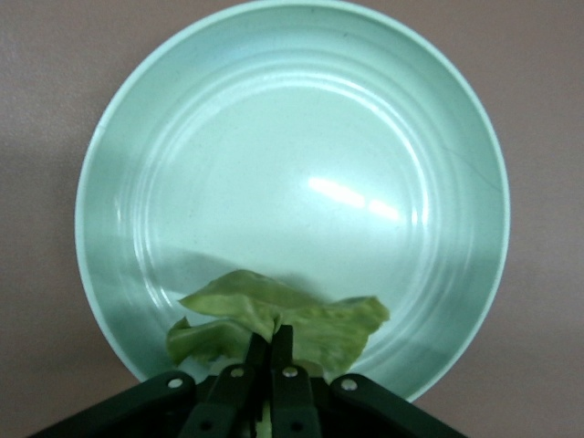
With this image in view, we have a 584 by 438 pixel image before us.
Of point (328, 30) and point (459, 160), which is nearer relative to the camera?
point (328, 30)

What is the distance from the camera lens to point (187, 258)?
166mm

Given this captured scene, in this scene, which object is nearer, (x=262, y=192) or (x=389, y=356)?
(x=262, y=192)

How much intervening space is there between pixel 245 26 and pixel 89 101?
7.6 centimetres

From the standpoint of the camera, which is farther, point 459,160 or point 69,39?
point 459,160

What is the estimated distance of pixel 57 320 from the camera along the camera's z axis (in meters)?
0.162

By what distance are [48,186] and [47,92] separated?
4.1 cm

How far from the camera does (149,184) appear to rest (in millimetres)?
158

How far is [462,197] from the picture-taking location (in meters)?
0.187

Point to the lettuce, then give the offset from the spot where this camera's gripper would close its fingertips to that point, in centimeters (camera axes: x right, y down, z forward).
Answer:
(274, 319), offset (0.2, -2.1, -1.4)

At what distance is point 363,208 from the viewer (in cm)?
18.3

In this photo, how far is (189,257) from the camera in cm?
16.6

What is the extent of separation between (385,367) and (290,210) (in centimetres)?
9.9

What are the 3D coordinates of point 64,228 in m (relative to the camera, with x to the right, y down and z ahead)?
(-0.104, 0.003, 0.159)

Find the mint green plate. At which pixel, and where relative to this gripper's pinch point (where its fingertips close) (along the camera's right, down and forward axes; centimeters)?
(292,164), offset (0.9, -9.1, 0.8)

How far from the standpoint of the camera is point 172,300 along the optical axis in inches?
6.45

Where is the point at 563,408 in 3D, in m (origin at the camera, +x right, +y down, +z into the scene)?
(0.179, 0.124, 0.235)

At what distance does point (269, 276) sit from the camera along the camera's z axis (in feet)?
0.580
